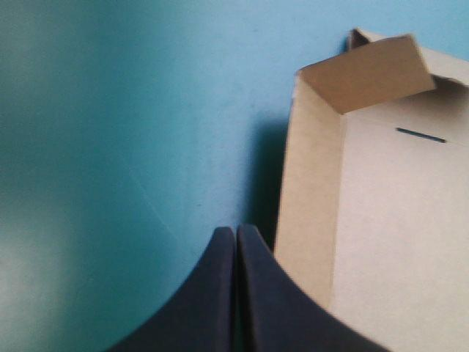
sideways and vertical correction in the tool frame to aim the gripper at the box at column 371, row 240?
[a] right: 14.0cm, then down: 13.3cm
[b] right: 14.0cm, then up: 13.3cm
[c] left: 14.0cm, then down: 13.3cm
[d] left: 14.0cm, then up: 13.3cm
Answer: a
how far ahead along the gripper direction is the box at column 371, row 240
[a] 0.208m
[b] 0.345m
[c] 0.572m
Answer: a
